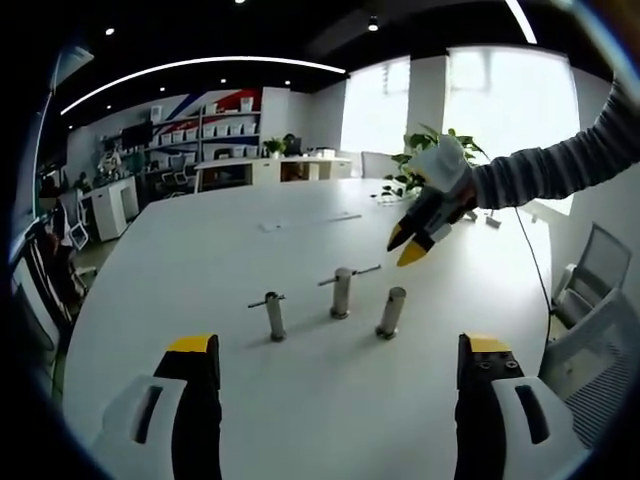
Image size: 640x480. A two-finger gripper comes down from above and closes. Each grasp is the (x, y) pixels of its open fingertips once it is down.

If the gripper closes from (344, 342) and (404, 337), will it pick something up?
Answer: No

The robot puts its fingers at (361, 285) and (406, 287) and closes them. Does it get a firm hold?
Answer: No

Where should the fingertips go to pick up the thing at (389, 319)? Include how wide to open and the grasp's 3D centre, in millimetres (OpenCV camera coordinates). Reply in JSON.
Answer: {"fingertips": [[376, 310], [406, 313]], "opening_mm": 35, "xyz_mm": [65, 76, 223]}

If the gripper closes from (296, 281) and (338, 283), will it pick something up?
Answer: No

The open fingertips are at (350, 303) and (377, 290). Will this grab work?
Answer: No

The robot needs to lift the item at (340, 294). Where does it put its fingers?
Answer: [[309, 293], [366, 292]]

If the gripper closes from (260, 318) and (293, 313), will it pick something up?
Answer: Yes

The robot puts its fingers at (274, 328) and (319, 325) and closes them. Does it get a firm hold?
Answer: No

